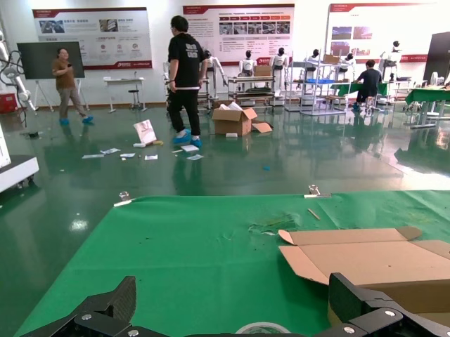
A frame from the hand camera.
<question>Looking at the box near x=228, y=121, how wide is it in metres? Tell me briefly.</question>
<answer>About 0.33 m across.</answer>
<question>Tell me how far into the scene the box near x=228, y=121 sits, measured from the camera. [metres] Tell me briefly.</question>
<answer>About 4.05 m.</answer>
